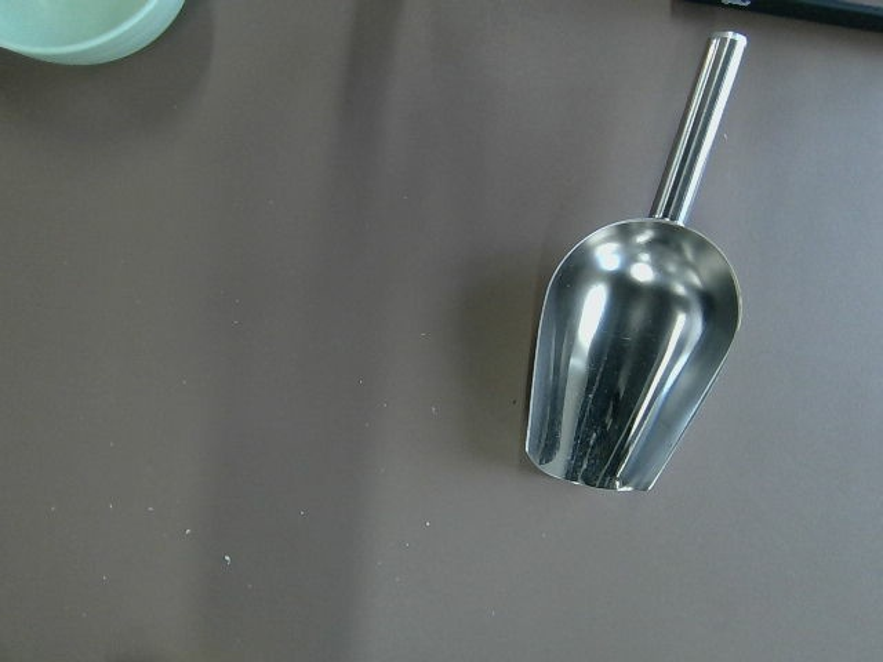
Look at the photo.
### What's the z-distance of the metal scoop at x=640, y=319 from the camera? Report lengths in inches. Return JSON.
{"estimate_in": 13.1}

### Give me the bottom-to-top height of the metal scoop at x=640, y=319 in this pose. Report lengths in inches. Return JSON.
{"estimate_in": 2.2}

